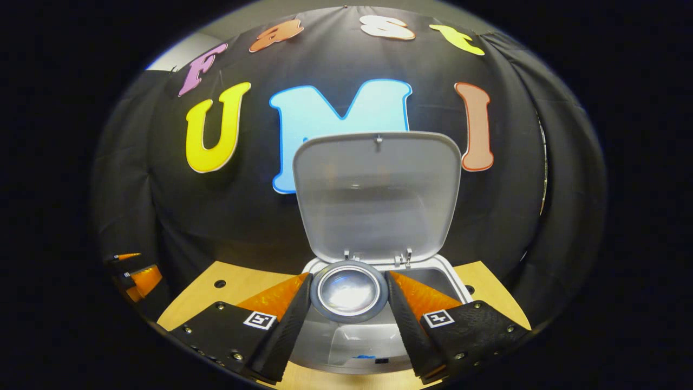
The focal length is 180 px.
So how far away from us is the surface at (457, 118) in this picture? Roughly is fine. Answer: ~33 centimetres
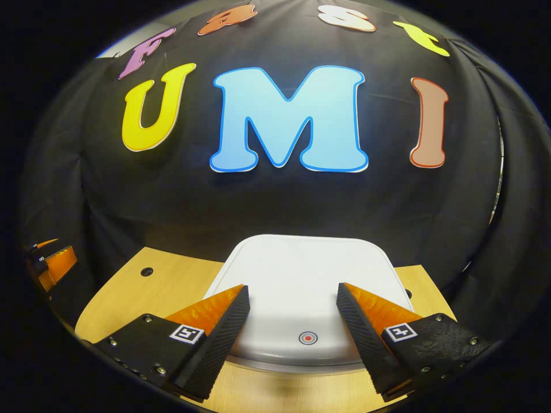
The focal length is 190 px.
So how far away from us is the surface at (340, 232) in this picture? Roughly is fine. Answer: ~45 centimetres
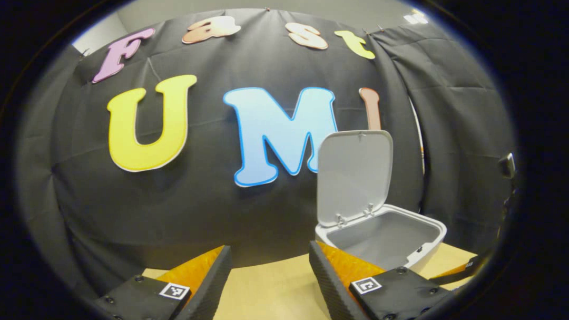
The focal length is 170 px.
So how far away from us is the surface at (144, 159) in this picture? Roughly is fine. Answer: ~37 centimetres
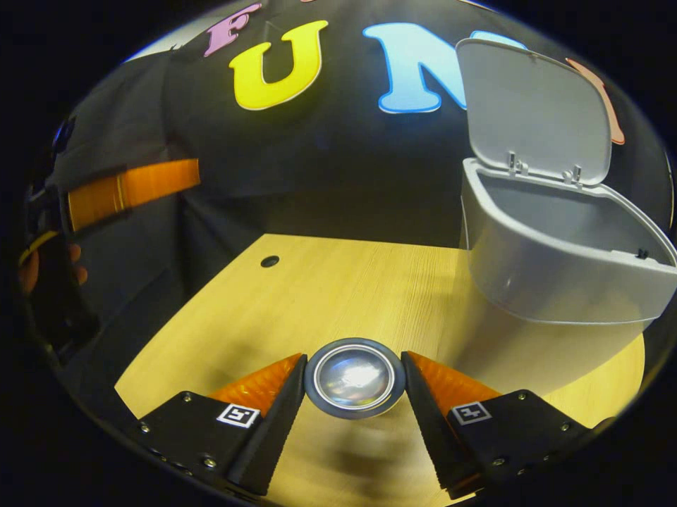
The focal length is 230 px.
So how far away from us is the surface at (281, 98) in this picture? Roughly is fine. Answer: ~38 centimetres
